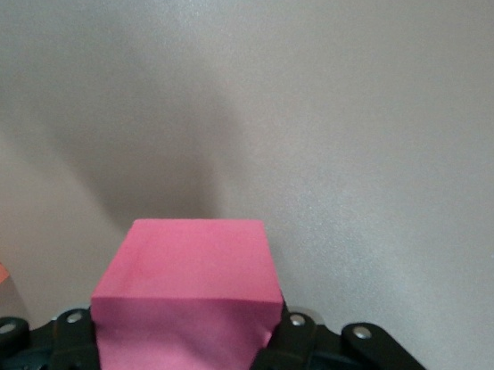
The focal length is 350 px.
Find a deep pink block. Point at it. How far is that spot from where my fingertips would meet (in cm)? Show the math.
Where the fingertips would meet: pixel (195, 297), depth ≈ 16.4 cm
Deep pink block: pixel (187, 301), depth ≈ 11.4 cm
Ahead = object depth − fingertip depth = 11.4 − 16.4 = -5.0 cm
Right of the fingertips ≈ 0.1 cm
Down from the fingertips ≈ -1.7 cm
Total distance = √(ahead² + right² + down²) = √((-5.0)² + 0.1² + (-1.7)²) = 5.3 cm
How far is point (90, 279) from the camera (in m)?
0.238
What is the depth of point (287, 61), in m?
0.204
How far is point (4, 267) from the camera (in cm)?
23.8
